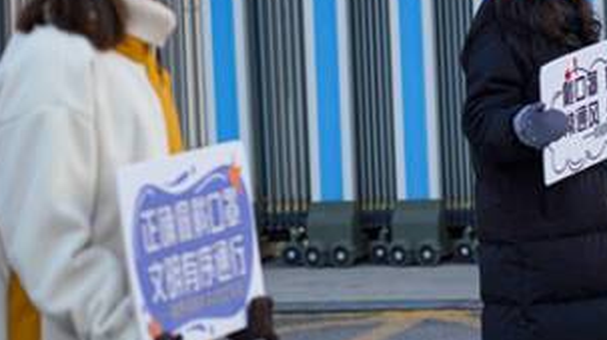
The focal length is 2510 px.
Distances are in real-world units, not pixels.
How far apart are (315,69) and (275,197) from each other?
30.7 inches

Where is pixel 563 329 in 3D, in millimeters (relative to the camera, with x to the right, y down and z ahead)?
(743, 455, 7131)

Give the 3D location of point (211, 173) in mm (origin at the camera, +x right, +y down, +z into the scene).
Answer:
(-177, 6, 4828)

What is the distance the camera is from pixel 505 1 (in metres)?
7.29

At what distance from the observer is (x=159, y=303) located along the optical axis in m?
4.61

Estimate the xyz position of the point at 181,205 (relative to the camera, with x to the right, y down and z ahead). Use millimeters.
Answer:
(-229, 66, 4706)

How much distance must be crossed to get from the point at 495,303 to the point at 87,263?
2816 mm

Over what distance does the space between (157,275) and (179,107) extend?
1000 cm

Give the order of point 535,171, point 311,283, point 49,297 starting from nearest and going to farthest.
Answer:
point 49,297 < point 535,171 < point 311,283

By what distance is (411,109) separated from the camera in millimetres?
13921

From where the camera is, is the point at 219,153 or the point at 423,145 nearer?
the point at 219,153

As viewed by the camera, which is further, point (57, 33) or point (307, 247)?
point (307, 247)

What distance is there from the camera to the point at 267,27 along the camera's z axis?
14.2 meters

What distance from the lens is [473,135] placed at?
7231 mm

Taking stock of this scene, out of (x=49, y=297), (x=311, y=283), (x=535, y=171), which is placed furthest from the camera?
(x=311, y=283)

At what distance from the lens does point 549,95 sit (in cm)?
719

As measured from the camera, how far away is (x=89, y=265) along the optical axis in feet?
15.0

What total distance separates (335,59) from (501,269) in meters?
6.88

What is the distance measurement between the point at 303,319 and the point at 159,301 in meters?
7.66

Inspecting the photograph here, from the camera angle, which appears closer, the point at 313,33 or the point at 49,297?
the point at 49,297

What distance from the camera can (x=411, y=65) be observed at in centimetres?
1392

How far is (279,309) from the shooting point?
491 inches

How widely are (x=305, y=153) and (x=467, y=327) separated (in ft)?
9.01
